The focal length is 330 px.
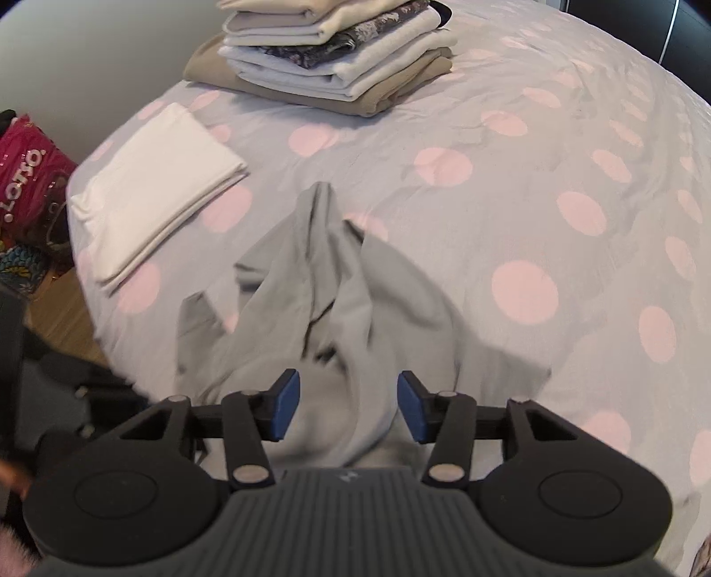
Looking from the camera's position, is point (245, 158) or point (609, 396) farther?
point (245, 158)

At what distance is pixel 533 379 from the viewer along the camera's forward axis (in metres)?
0.223

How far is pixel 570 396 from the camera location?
214 mm

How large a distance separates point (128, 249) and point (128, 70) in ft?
4.267

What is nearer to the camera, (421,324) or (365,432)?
(365,432)

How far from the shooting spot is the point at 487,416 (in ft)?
0.275

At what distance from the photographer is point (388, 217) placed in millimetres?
292

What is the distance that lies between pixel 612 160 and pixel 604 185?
6.7 cm

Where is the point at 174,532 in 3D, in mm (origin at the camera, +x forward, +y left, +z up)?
(37, 29, -37)

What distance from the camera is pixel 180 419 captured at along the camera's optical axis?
0.072 metres

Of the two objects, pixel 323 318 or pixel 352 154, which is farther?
pixel 352 154

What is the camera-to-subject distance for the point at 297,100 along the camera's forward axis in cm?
39.3

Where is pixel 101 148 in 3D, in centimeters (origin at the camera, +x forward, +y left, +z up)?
(48.3, 52.6, 31.8)

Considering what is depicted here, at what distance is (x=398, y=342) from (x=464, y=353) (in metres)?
0.050

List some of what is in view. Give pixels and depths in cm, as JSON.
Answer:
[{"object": "crumpled grey garment", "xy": [320, 311], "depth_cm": 25.6}, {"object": "folded white cloth", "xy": [156, 187], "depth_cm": 34.9}, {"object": "polka-dot bed", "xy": [556, 200], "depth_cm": 28.9}]

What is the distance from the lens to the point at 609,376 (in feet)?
0.700

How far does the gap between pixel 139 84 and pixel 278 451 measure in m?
1.604

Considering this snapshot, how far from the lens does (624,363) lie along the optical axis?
21.5cm
